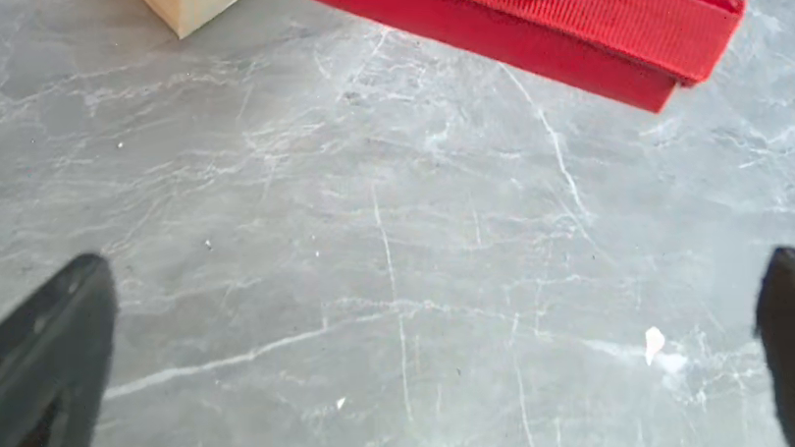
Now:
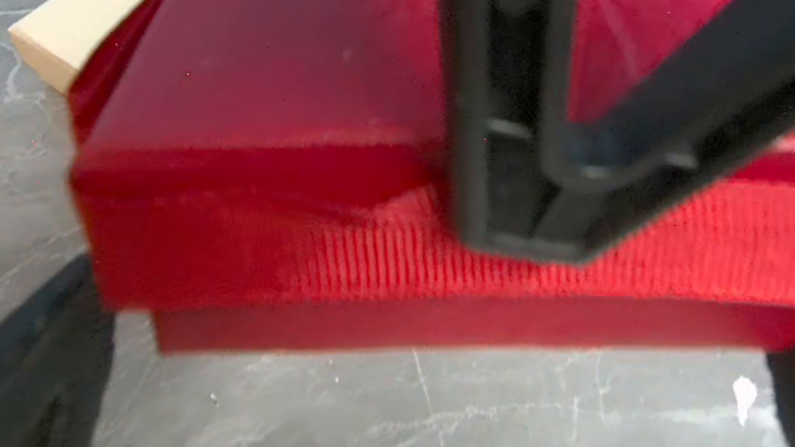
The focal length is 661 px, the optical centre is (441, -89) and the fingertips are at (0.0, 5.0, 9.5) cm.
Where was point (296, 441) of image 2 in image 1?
[277, 295]
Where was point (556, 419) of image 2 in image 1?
[498, 327]
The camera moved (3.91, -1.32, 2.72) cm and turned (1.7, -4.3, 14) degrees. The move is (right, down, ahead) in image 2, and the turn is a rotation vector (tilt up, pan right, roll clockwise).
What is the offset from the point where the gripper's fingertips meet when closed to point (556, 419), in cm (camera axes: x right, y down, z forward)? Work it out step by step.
Match in image 1: (498, 327)
Lens distortion: small, but non-square pixels can throw off triangulation
Depth ≈ 22.0 cm
Right of the camera ≈ 3.9 cm
Down from the camera ≈ 15.9 cm
From the fingertips = (right, down, depth) − fingertips = (3.9, 15.9, 22.0) − (0.0, 5.0, 9.5) = (3.9, 10.9, 12.5) cm
Would the fingertips close on that exact spot? no
